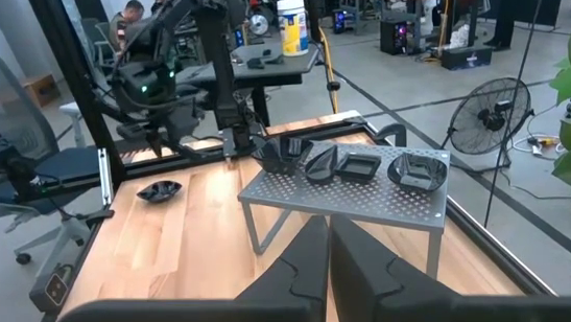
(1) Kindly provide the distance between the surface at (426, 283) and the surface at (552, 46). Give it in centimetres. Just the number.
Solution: 562
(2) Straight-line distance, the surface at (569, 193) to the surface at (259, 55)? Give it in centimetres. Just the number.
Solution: 191
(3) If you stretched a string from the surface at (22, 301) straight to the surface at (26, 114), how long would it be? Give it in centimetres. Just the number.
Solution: 102
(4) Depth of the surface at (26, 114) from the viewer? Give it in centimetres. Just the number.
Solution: 199
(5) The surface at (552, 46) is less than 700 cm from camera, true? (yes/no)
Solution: Yes
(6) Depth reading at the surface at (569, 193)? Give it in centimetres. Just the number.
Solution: 187
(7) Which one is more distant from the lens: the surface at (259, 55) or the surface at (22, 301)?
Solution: surface at (22, 301)
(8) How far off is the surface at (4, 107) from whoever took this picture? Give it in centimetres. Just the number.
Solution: 184
